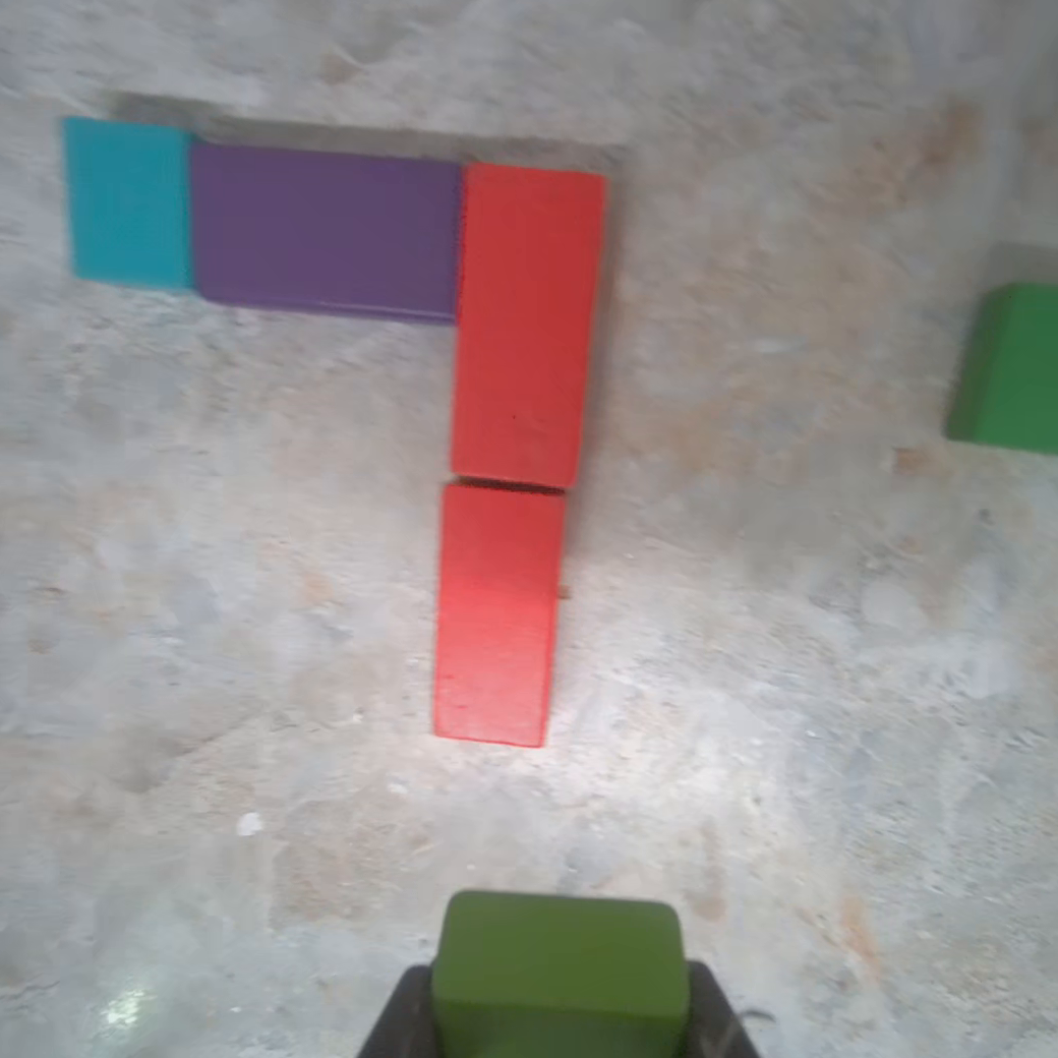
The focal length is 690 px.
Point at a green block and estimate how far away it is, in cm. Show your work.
Location: (556, 975)
Opposite edges: (436, 1018), (682, 1034)
Size in the image = √((682 − 436)² + (1034 − 1018)²) = 247 px
Actual size ≈ 2.8 cm
Depth = focal length × actual size / size in the image = 690 × 2.8 / 247 = 7.8 cm
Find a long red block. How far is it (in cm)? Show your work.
Location: (530, 241)
Opposite edges: (458, 321), (590, 332)
Size in the image = √((590 − 458)² + (332 − 321)²) = 132 px
Actual size ≈ 2.9 cm
Depth = focal length × actual size / size in the image = 690 × 2.9 / 132 = 15.2 cm
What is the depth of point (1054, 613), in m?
0.168
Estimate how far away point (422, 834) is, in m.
0.203
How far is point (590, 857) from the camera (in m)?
0.199
